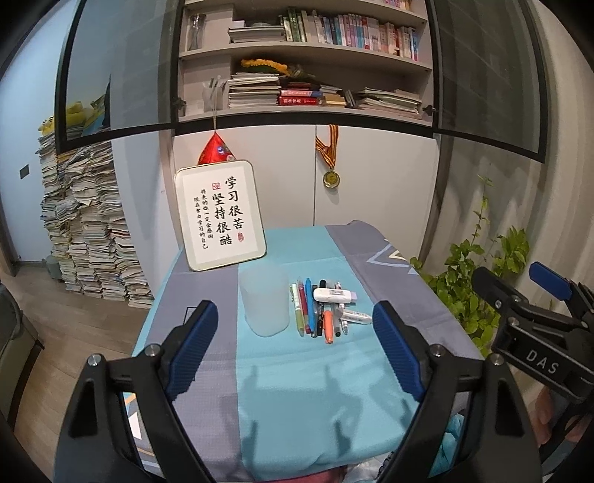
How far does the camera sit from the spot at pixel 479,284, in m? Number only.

0.120

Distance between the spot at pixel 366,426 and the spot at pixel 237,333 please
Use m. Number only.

0.246

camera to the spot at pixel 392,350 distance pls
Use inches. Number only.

3.4

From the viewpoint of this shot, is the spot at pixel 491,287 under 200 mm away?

yes

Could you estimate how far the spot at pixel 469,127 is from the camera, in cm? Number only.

61.9

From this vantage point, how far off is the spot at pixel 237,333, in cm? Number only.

34.6

